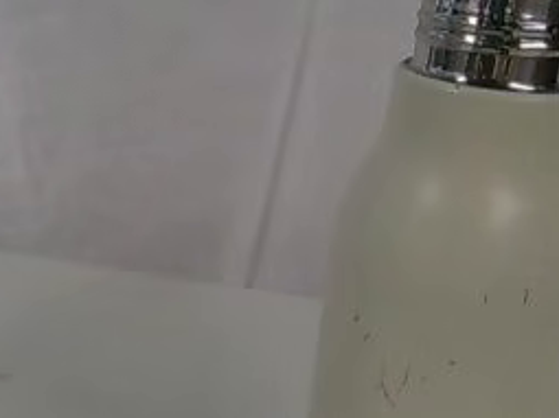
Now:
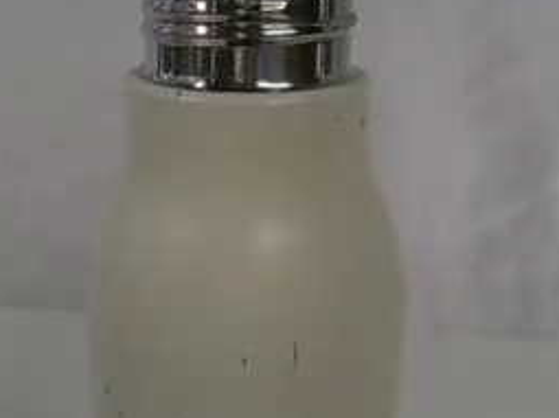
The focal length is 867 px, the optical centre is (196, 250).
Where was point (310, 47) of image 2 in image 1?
[555, 60]
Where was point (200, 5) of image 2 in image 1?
[472, 19]
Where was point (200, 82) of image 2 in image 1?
[462, 77]
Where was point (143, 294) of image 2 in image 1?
[398, 240]
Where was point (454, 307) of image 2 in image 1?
hidden
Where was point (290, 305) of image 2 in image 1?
[519, 257]
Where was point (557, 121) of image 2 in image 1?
out of view
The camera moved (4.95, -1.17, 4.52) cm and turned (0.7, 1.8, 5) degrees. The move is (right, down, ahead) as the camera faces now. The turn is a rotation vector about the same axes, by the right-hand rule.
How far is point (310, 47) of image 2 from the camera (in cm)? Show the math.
In image 1: (555, 60)
Lens distortion: small
With the camera's turn undone = (555, 60) rotated by (-0.7, -1.8, -5) degrees = (505, 44)
Shift in x = 505 - 310 = 195 px
Pixels from centre = 505 - 196 = 309 px
Depth = (focal length * move right - pixels from centre * move ahead) / shift = (867 * 4.95 - 309 * 4.52) / 195 = (4291.65 - 1396.68) / 195 = 2894.97 / 195 = 14.8 cm
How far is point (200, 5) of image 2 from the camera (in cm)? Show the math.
In image 1: (472, 19)
Lens distortion: small
With the camera's turn undone = (472, 19) rotated by (-0.7, -1.8, -5) degrees = (421, 11)
Shift in x = 421 - 200 = 221 px
Pixels from centre = 421 - 196 = 225 px
Depth = (focal length * move right - pixels from centre * move ahead) / shift = (867 * 4.95 - 225 * 4.52) / 221 = (4291.65 - 1017) / 221 = 3274.65 / 221 = 14.8 cm
